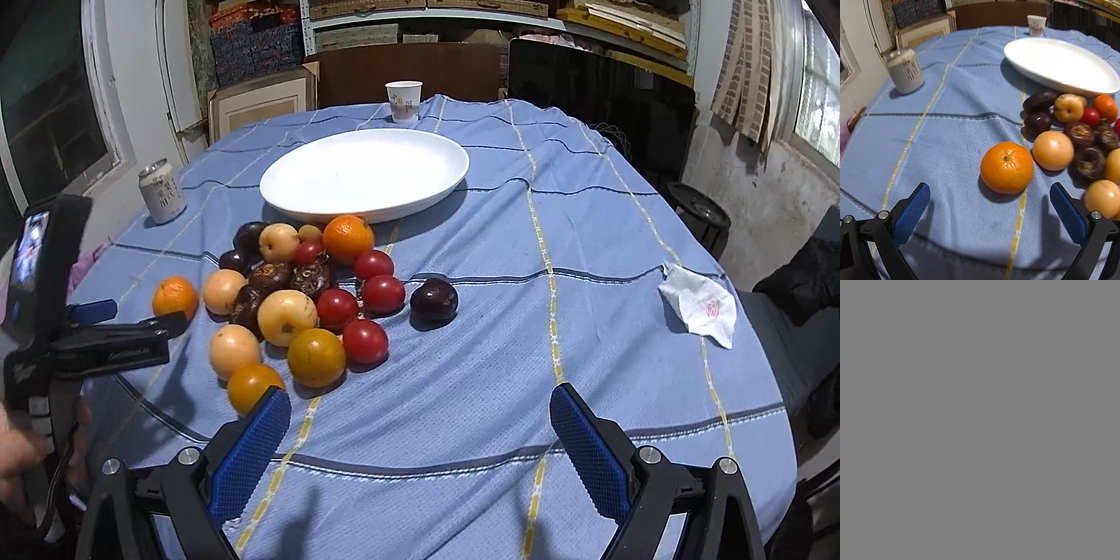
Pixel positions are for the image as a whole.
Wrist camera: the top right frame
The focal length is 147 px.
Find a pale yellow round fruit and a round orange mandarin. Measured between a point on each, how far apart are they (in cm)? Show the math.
Pale yellow round fruit: pixel (1053, 151), depth ≈ 12.9 cm
Round orange mandarin: pixel (1006, 167), depth ≈ 11.2 cm
Difference in the image plane ≈ 4.8 cm
Depth difference = 12.9 - 11.2 = 1.7 cm
Distance = √(difference in the image plane² + depth difference²) = √(4.8² + 1.7²) = 5.1 cm
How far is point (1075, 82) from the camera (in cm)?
22.2
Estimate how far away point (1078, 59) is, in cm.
27.5
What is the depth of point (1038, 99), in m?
0.162
